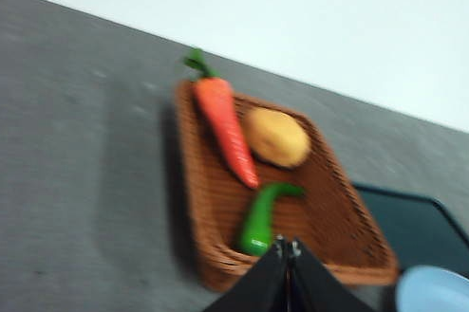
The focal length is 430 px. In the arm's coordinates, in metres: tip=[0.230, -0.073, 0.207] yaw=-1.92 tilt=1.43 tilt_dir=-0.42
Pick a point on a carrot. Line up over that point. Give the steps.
Carrot: at (226, 130)
Where the gripper would land: below the picture
Offset right in the picture ≈ -0.014 m
Offset up in the picture ≈ 0.329 m
Picture right, in the arm's axes = (cos(yaw), sin(yaw)) = (cos(-1.92), sin(-1.92)) = (-0.342, -0.940)
Picture up, in the arm's axes = (-sin(yaw), cos(yaw)) = (0.940, -0.342)
Move = offset right × picture right + offset up × picture up = -0.014 × (-0.342, -0.940) + 0.329 × (0.940, -0.342) = (0.314, -0.099) m
Goal = tip + move = (0.230, -0.073) + (0.314, -0.099) = (0.544, -0.172) m
Distance to move = √(0.314² + (-0.099)²) = 0.329 m
Lined up before moving (within 0.02 m)? 0.329 ≥ 0.02, so no
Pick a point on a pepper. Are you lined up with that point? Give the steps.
Pepper: at (260, 218)
Where the gripper would land: below the picture
Offset right in the picture ≈ 0.040 m
Offset up in the picture ≈ 0.219 m
Picture right, in the arm's axes = (cos(yaw), sin(yaw)) = (cos(-1.92), sin(-1.92)) = (-0.342, -0.940)
Picture up, in the arm's axes = (-sin(yaw), cos(yaw)) = (0.940, -0.342)
Move = offset right × picture right + offset up × picture up = 0.040 × (-0.342, -0.940) + 0.219 × (0.940, -0.342) = (0.192, -0.112) m
Goal = tip + move = (0.230, -0.073) + (0.192, -0.112) = (0.422, -0.185) m
Distance to move = √(0.192² + (-0.112)²) = 0.222 m
Lined up (within 0.02 m)? 0.222 ≥ 0.02, so no
